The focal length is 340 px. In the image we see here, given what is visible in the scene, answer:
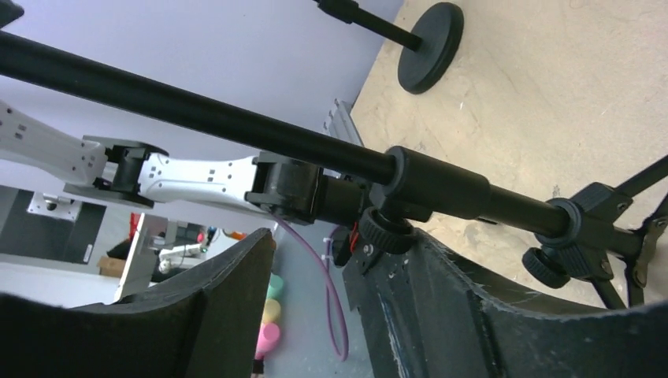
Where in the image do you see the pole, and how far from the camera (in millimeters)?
(236, 126), 100 millimeters

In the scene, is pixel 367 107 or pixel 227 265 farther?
pixel 367 107

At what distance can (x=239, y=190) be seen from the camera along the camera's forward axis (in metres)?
0.419

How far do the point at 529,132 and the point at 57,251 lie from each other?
1238mm

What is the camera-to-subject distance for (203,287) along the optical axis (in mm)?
85

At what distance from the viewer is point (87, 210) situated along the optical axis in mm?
1024

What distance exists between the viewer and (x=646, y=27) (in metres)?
0.202

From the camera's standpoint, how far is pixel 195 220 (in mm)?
932

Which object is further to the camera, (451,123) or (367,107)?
(367,107)

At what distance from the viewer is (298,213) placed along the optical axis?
1.338 feet

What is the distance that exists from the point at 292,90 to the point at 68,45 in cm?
38.2

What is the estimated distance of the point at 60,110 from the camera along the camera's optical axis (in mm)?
644

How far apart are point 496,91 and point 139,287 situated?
1.309 metres

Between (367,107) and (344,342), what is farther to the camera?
(367,107)

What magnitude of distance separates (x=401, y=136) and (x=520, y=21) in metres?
0.182

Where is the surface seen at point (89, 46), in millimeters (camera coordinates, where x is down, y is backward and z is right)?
(-252, -577, -429)

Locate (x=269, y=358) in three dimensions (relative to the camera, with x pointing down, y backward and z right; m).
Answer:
(0.334, -0.689, -0.143)

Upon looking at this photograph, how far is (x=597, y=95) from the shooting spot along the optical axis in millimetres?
218
